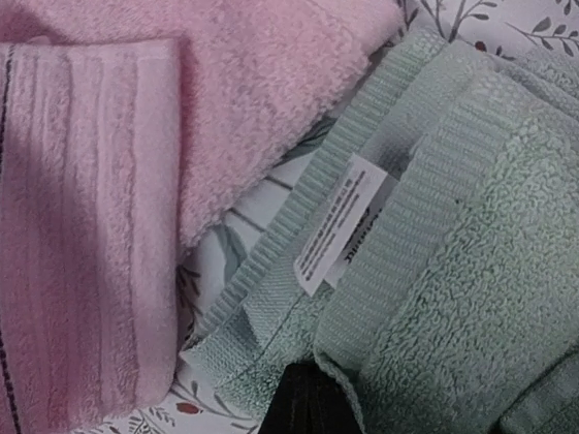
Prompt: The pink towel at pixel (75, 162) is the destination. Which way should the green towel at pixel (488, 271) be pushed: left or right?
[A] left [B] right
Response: [A] left

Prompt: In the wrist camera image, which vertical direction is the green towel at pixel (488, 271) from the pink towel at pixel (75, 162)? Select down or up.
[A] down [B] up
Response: [A] down

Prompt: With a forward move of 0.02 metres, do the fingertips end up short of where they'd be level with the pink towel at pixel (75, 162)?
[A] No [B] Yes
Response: [B] Yes

